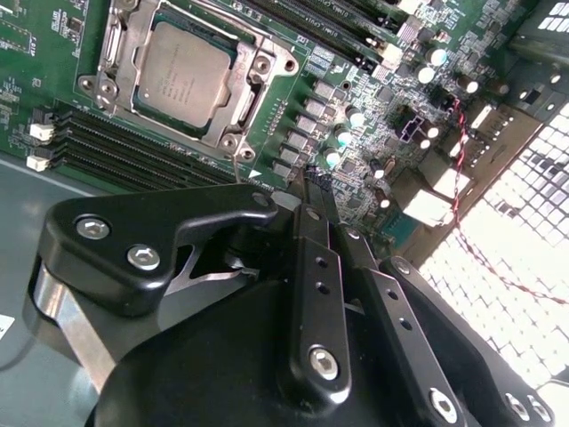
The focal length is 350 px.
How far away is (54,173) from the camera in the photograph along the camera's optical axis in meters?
0.216

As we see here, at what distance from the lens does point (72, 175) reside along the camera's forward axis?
8.52 inches

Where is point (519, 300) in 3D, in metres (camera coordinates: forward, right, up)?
(0.143, 0.097, -0.037)

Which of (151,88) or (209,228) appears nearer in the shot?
(209,228)

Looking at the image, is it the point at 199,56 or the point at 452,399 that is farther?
the point at 199,56

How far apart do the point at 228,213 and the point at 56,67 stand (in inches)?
6.07

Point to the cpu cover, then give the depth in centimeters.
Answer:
(251, 82), 18.5 centimeters

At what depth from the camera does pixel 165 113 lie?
188mm

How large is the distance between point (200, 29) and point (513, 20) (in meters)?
0.154

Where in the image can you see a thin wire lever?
[237, 170]

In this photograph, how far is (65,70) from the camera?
185 millimetres

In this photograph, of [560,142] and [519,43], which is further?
[519,43]

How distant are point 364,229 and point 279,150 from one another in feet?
0.265

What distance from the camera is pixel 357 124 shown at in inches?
7.56

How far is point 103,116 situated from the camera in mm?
197

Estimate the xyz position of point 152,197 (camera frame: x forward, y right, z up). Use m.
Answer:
(0.091, -0.034, 0.004)

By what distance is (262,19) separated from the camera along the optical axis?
17.1cm

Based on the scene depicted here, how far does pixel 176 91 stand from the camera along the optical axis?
18.2 cm
